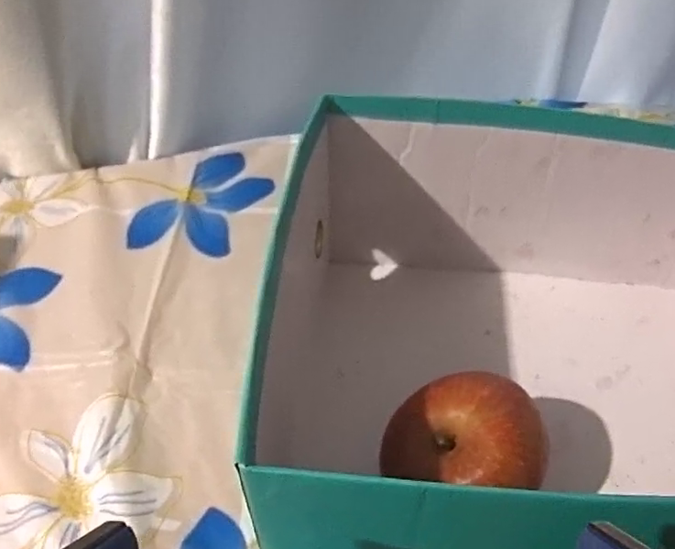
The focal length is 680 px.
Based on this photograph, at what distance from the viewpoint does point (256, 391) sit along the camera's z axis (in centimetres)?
20.2

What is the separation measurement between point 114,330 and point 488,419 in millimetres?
209

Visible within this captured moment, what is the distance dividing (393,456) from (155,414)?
0.13 m

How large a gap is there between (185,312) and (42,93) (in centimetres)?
18.8

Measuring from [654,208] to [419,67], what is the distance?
0.22m

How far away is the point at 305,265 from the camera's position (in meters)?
0.30

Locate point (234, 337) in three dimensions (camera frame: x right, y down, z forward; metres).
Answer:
(-0.053, 0.032, 0.351)

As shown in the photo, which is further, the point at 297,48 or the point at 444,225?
the point at 297,48

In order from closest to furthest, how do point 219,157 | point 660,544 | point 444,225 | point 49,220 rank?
point 660,544, point 444,225, point 49,220, point 219,157

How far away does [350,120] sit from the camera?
327mm

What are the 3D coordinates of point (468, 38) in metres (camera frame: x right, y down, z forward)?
(0.097, -0.180, 0.490)

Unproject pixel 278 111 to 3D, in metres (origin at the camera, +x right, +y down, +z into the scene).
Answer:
(-0.042, -0.118, 0.484)

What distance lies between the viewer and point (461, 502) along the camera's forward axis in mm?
171

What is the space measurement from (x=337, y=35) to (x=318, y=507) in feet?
1.18

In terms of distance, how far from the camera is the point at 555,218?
1.167ft

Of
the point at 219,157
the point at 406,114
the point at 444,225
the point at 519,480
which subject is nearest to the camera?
the point at 519,480

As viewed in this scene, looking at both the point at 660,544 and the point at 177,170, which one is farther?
the point at 177,170

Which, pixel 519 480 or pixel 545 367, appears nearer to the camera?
pixel 519 480

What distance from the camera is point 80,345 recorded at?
1.141 ft

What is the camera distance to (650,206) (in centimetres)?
34.2

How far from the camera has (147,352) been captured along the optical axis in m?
0.34

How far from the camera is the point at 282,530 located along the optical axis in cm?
19.6

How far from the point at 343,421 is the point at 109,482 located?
0.11 meters
